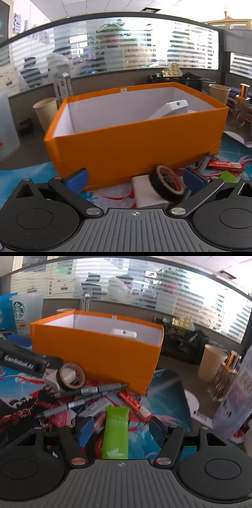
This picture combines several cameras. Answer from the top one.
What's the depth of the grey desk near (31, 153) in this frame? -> 31.6 centimetres from the camera.
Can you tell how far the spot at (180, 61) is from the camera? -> The depth is 51.3 centimetres.
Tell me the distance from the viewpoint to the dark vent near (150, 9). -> That's 360.9 centimetres.
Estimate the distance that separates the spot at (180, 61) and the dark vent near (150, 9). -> 479.4 centimetres or so.
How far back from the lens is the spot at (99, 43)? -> Its depth is about 42.6 centimetres.
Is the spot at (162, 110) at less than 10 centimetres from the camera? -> No.
